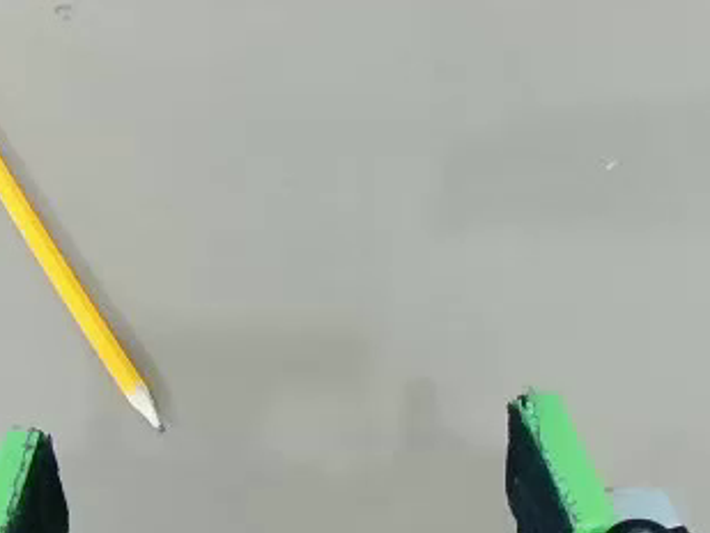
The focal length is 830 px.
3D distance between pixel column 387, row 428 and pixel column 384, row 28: 12cm.
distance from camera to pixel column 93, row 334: 25cm.
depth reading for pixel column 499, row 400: 25cm.
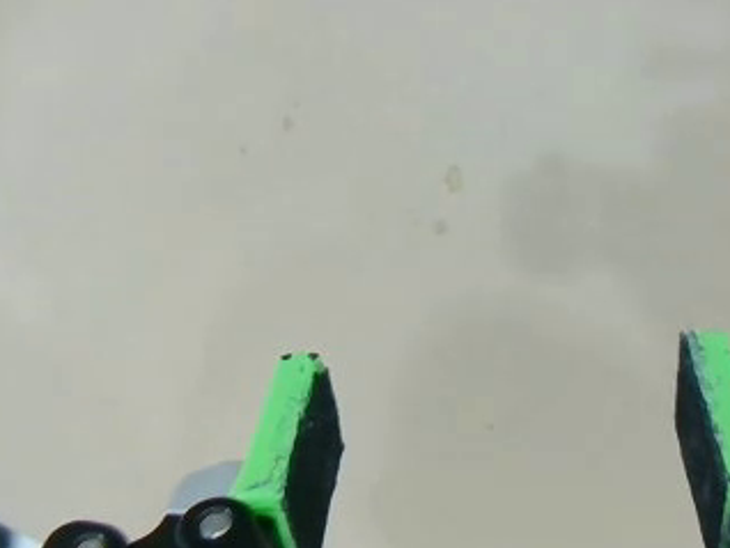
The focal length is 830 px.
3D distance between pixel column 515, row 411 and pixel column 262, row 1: 21cm.
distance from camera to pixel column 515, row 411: 36cm.
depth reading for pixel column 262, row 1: 35cm.
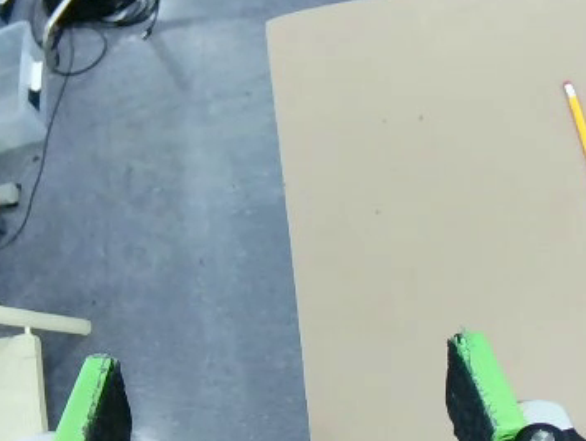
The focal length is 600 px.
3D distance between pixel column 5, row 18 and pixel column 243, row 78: 99cm.
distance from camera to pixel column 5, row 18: 188cm.
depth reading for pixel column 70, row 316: 147cm.
